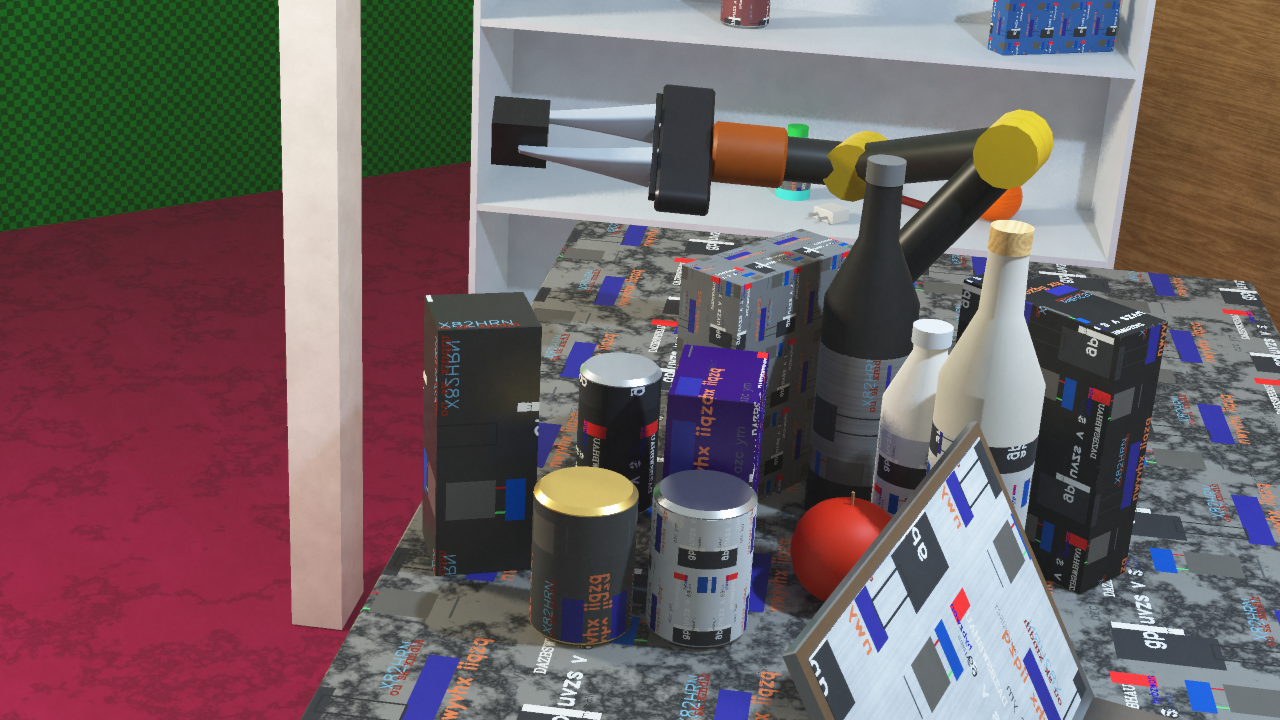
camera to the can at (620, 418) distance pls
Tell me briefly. From where the picture was taken, the can at (620, 418) is about 1.45 m away.
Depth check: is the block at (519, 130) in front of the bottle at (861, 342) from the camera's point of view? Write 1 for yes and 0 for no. 0
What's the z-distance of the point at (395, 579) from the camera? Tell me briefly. The point at (395, 579) sits 1.38 m from the camera.
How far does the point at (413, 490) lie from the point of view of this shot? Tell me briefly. The depth of the point at (413, 490) is 3.44 m.
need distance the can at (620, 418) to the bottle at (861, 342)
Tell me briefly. As the crow flies, the can at (620, 418) to the bottle at (861, 342) is 0.20 m.
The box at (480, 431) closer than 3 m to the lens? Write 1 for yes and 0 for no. 1
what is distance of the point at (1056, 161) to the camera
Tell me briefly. The point at (1056, 161) sits 2.64 m from the camera.
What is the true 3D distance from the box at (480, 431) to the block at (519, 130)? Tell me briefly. The distance from the box at (480, 431) to the block at (519, 130) is 0.41 m.
